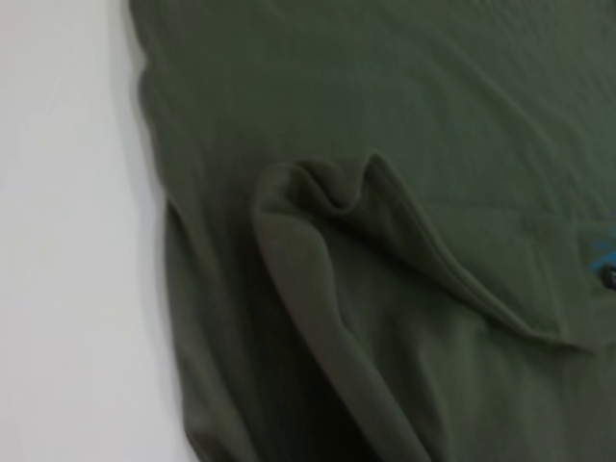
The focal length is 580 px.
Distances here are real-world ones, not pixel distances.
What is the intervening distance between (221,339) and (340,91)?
15.3cm

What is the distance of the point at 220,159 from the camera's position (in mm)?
242

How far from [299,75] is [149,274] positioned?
13.8cm

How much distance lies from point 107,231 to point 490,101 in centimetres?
25.9

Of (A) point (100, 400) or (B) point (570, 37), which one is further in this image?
(B) point (570, 37)

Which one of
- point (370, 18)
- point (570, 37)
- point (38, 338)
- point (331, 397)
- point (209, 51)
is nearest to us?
point (38, 338)

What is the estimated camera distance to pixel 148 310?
19.8cm

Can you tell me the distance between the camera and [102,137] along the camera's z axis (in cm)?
21.9

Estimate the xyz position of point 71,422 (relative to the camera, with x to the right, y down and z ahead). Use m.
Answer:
(-0.066, 0.054, 0.171)

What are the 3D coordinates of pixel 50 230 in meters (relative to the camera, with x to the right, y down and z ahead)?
(-0.082, -0.001, 0.193)

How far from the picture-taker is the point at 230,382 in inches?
7.95

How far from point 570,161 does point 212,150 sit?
9.91 inches

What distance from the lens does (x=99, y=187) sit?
0.686 feet

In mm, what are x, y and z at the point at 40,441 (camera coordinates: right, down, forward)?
(-73, 58, 165)

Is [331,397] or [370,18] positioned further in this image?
[370,18]

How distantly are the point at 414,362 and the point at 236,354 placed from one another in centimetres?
7.8

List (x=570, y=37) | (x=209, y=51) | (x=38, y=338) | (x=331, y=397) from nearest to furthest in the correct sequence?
1. (x=38, y=338)
2. (x=331, y=397)
3. (x=209, y=51)
4. (x=570, y=37)

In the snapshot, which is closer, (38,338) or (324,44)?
(38,338)

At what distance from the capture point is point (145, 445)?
0.584 feet

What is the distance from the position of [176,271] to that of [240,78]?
0.346 ft

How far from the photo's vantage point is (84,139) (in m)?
0.215

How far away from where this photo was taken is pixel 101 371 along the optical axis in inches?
7.14

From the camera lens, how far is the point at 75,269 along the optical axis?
0.628 feet
